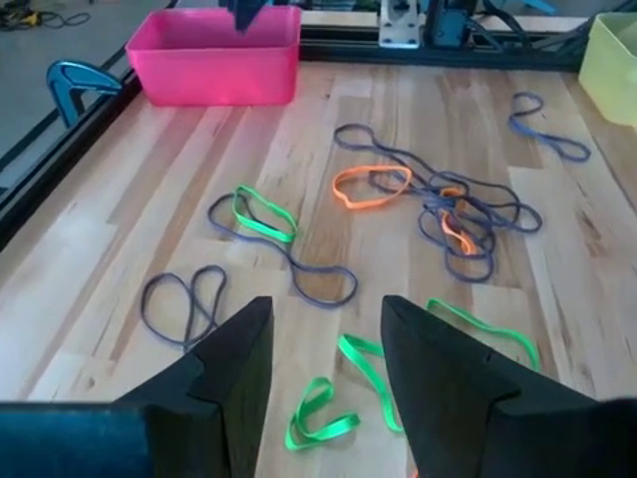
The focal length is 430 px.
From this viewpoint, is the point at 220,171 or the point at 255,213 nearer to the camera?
the point at 255,213

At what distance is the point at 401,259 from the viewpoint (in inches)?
12.71

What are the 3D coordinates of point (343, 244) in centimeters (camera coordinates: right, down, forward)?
(1.8, 0.5, 33.2)

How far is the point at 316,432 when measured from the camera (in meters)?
0.229

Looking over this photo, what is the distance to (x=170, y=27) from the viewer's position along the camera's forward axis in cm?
51.4

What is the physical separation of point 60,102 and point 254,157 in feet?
0.891

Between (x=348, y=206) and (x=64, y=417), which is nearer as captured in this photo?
(x=64, y=417)

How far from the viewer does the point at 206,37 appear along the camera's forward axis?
525mm

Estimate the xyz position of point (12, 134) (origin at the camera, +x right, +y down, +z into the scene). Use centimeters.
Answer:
(-152.3, -51.9, 203.8)

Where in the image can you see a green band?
(325, 430)

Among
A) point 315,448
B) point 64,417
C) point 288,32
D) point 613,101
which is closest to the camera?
point 64,417

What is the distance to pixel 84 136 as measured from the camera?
41.7 cm

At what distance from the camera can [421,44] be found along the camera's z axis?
54.5 cm

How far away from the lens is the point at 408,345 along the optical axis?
0.088 meters

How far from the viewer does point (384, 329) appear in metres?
0.104

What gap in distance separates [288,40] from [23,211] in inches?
13.53

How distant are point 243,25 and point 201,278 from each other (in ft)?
0.918

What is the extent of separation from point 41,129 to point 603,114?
7.747 ft
